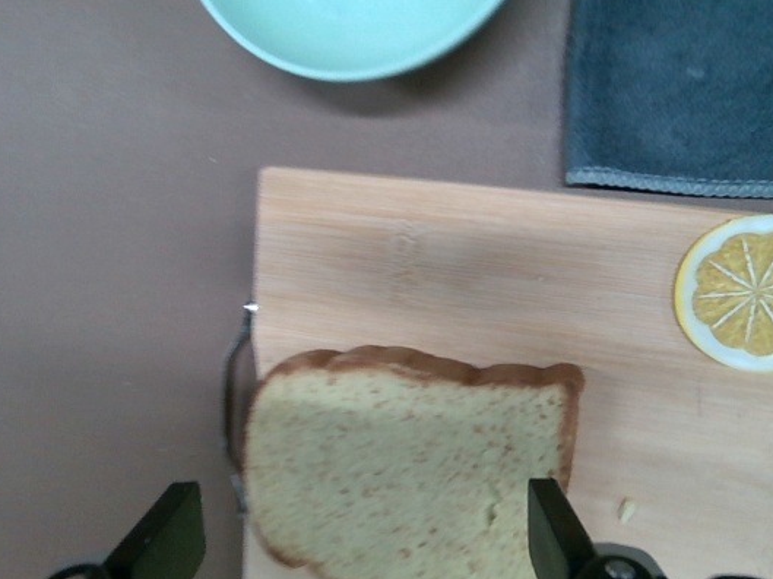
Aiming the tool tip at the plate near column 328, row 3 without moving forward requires 0.02 metres left and 0.16 metres up.
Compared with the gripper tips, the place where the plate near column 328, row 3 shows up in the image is higher.
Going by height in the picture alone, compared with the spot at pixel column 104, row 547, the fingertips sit higher.
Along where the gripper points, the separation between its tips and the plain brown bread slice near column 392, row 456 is 0.07 metres.
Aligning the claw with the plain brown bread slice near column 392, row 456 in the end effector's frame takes 0.01 metres right and 0.02 metres down.
